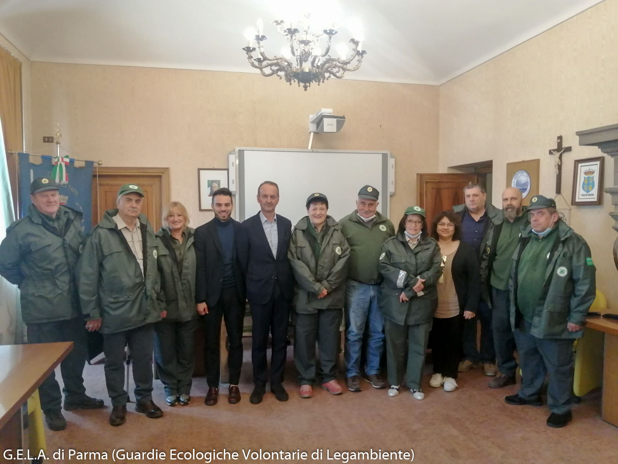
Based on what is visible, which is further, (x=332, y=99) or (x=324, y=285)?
(x=332, y=99)

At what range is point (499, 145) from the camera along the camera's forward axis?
174 inches

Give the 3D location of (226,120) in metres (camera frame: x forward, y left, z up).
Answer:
(4.92, 0.93, 1.27)

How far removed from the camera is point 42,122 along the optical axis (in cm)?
452

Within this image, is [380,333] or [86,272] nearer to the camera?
[86,272]

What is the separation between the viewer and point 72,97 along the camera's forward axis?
4.59m

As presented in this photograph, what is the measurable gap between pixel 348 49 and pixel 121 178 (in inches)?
113

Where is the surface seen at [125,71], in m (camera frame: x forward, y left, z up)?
(4.71, 2.00, 1.74)

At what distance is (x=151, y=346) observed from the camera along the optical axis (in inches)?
106

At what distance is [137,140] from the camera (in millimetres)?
4750

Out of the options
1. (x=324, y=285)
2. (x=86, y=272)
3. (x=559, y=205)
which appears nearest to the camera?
(x=86, y=272)

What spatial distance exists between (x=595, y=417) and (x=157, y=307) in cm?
278

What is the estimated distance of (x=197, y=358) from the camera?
3420 millimetres

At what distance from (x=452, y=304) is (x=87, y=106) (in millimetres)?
4168

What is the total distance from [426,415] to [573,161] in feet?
7.88

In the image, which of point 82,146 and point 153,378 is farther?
point 82,146

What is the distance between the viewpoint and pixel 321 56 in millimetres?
3227

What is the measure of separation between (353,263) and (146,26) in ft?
11.2

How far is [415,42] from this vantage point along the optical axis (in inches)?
194

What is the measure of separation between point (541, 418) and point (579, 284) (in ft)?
2.86

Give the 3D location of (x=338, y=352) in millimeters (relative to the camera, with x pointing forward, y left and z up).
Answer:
(3375, -232, -939)

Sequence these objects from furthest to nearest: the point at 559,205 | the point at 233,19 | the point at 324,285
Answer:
the point at 233,19
the point at 559,205
the point at 324,285

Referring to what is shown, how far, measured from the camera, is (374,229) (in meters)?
3.10
